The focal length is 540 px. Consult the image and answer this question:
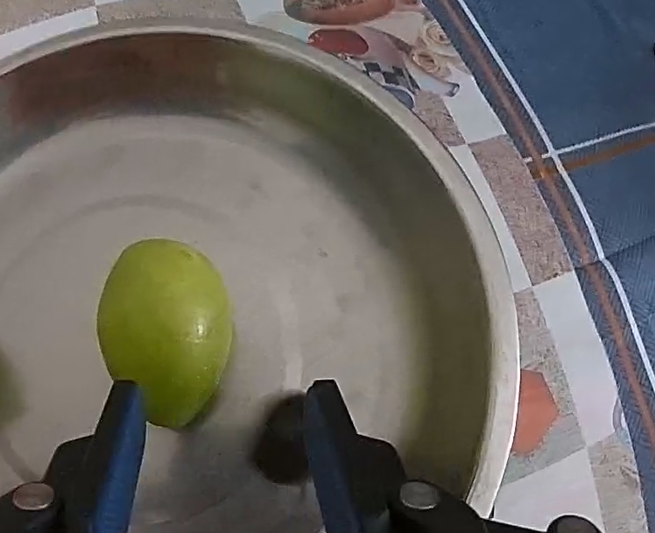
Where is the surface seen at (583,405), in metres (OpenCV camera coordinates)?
(0.093, 0.048, 0.173)

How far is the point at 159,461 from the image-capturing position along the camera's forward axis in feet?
0.506

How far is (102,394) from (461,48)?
20.5cm

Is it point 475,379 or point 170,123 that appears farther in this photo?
point 170,123

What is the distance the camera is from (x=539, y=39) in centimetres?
23.5

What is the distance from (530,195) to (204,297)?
13.3 cm

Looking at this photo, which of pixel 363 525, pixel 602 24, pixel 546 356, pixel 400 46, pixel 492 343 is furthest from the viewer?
pixel 602 24

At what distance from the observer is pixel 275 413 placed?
0.537 feet

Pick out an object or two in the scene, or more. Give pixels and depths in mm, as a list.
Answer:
- blurred dark fruit (282,440): 160 mm
- steel bowl (188,94): 188 mm

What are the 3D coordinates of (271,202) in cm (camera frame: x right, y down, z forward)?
(-1.9, -2.3, 18.7)

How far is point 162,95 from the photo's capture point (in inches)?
7.40

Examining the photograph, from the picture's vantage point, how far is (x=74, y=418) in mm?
155

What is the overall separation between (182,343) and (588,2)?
11.00 inches

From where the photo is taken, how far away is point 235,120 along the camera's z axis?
190 millimetres

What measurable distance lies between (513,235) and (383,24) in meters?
0.111

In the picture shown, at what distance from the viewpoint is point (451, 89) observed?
215 mm

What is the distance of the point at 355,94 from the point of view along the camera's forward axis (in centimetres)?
17.2

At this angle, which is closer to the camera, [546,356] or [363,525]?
[363,525]
